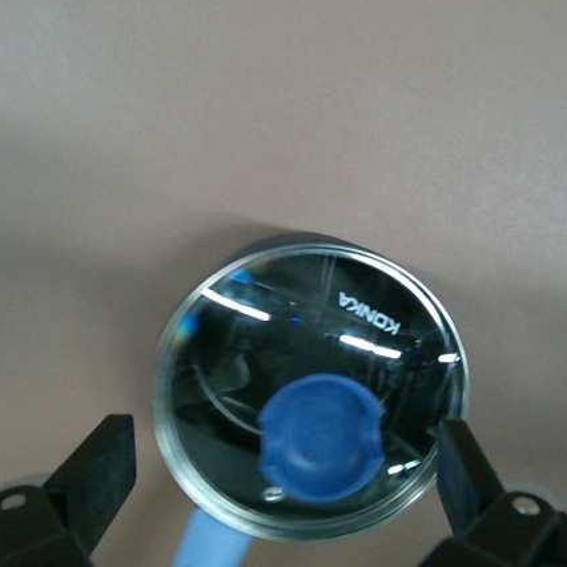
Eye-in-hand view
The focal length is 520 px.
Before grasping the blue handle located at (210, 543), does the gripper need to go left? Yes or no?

yes

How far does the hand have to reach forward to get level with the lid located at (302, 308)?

The lid located at (302, 308) lies ahead of the gripper tips, along the gripper axis, by 11.6 cm.

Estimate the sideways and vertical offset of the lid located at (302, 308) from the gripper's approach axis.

To center the lid located at (302, 308) on the tool axis, the gripper moves 0.1 cm to the right and 2.3 cm up.

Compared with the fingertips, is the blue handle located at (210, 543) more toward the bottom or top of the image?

The blue handle located at (210, 543) is nearer the bottom of the image than the fingertips.

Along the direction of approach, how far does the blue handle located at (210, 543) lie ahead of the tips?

The remaining forward travel before the fingers are even with the blue handle located at (210, 543) is 11.9 cm.

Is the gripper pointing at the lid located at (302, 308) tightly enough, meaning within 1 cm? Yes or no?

no

